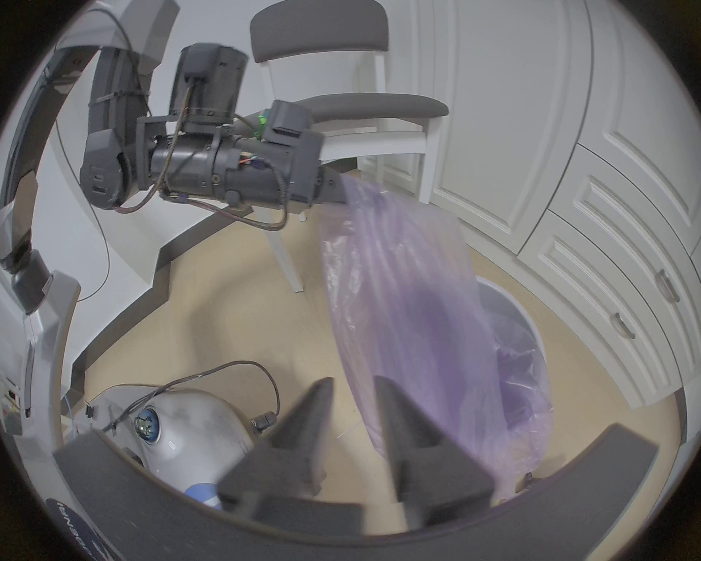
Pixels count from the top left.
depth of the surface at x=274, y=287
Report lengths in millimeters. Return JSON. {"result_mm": 575}
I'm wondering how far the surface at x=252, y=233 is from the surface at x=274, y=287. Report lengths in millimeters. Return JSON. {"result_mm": 359}
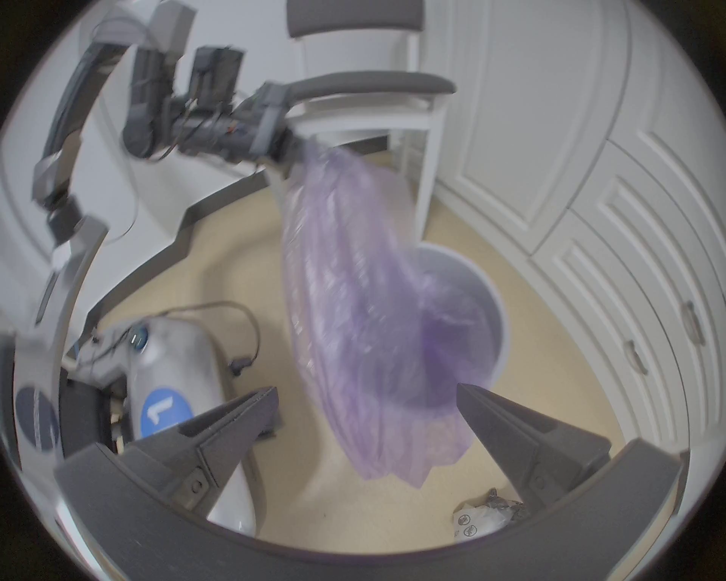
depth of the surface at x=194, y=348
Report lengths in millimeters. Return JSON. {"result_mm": 213}
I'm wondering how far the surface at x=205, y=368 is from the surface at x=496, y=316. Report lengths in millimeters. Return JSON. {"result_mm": 385}
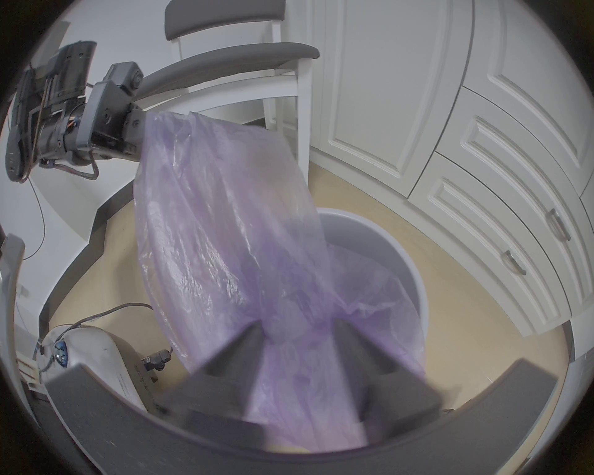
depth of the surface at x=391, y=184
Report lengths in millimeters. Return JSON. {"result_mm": 469}
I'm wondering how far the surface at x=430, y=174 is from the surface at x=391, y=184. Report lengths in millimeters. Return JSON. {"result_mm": 136}
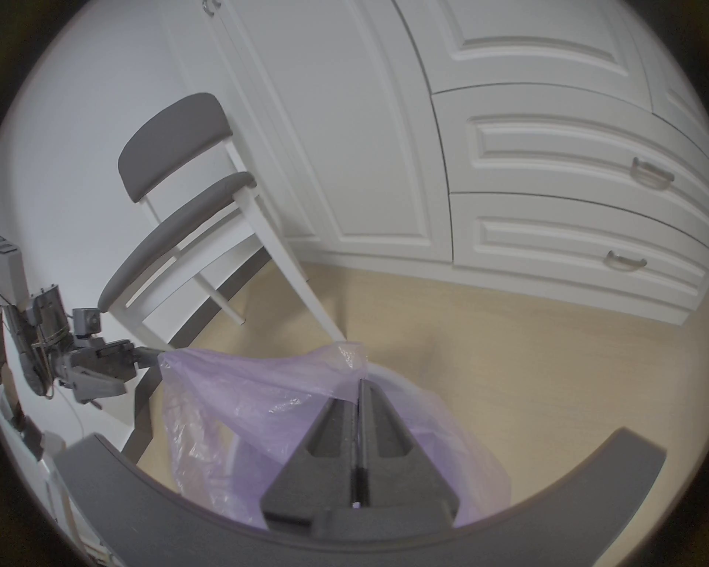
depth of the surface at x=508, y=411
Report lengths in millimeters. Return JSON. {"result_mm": 246}
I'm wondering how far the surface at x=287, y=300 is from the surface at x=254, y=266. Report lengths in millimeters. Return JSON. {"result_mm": 457}
